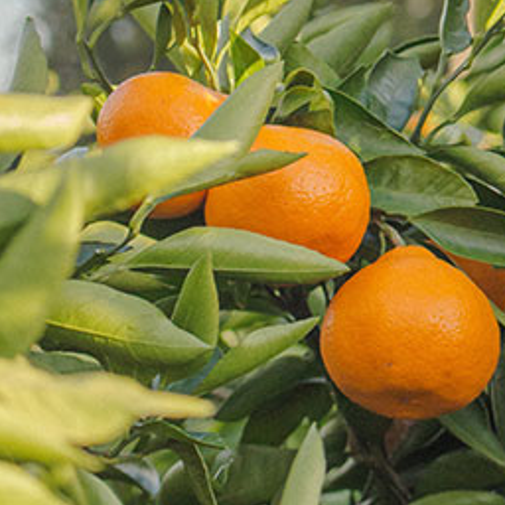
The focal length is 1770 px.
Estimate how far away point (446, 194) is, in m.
0.71
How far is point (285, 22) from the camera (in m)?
0.84
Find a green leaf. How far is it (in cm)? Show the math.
Location: (235, 257)
Opposite edges: (125, 253), (346, 269)
Size in pixels = √((346 − 125)² + (269 − 253)²) = 222 px
Actual size ≈ 7.6 cm
Distance = focal length × actual size / size in pixels = 1770 × 7.6 / 222 = 60.6 cm
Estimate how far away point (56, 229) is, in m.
0.43
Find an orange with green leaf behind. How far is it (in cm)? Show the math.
Location: (411, 336)
Opposite edges: (324, 322), (498, 350)
Size in pixels = √((498 − 324)² + (350 − 322)²) = 176 px
Actual size ≈ 6.9 cm
Distance = focal length × actual size / size in pixels = 1770 × 6.9 / 176 = 69.4 cm
